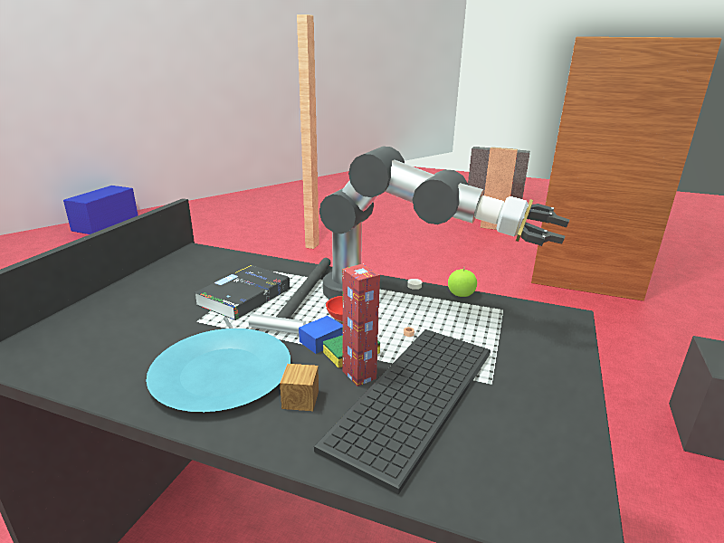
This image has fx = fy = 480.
Input: Depth estimate for the keyboard at (404, 410), please. [m]
Output: 0.713
Input: does the book at (242, 291) sit further than 2 m away from the lens
Write 1 for yes and 0 for no.
Output: 0
Input: Distance, the surface at (562, 153) to the plate at (217, 369)? [m]
Output: 2.155
